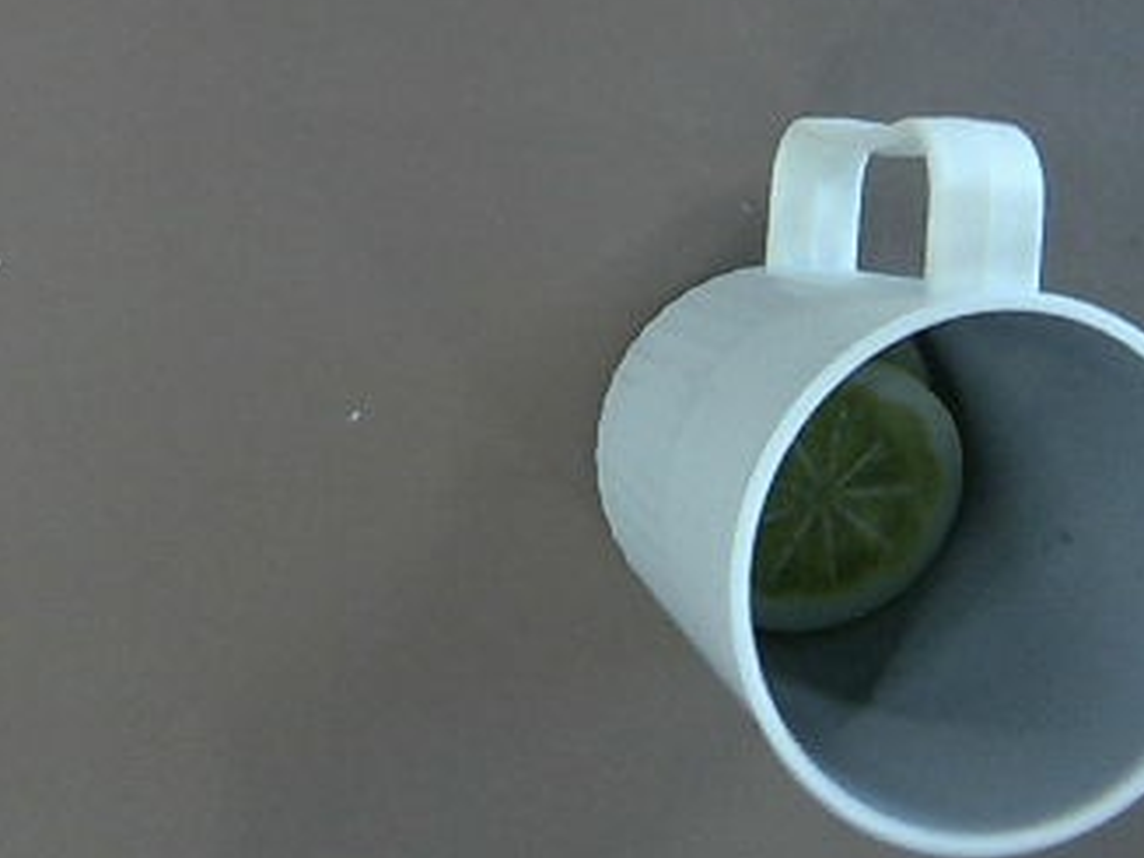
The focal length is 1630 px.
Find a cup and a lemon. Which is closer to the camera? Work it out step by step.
Cup: pixel (1100, 474), depth: about 28.7 cm
Lemon: pixel (858, 509), depth: about 32.5 cm
Compare the depths: 28.7 < 32.5
Closer to the camera: cup
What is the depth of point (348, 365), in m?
0.330
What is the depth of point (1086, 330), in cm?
25.8
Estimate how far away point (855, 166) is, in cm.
32.4
